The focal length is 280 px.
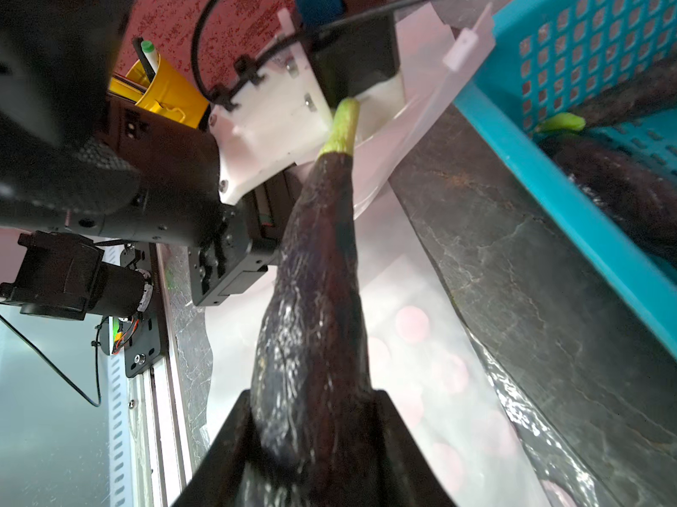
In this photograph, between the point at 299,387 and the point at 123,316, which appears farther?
the point at 123,316

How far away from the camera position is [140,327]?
0.364 m

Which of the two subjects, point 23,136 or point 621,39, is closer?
point 23,136

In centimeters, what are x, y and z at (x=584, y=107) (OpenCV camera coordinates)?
(16.7, -9.3, 20.5)

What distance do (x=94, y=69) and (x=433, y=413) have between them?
24.9 cm

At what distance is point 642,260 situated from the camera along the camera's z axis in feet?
0.369

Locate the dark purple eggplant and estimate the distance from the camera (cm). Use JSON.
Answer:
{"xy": [320, 285], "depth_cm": 7.8}

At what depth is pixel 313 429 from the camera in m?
0.063

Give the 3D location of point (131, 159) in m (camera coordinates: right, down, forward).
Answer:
(-0.079, -0.034, 0.102)

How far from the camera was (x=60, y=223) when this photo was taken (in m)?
0.098

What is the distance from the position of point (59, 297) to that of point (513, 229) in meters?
0.431

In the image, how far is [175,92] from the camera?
0.353 meters

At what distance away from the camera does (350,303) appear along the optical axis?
0.080 m

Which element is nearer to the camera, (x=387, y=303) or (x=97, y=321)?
(x=387, y=303)

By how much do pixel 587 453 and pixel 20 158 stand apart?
0.288 metres

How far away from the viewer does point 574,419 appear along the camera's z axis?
0.614 ft

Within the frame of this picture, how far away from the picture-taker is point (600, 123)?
205 mm

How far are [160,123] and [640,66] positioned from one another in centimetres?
30.3
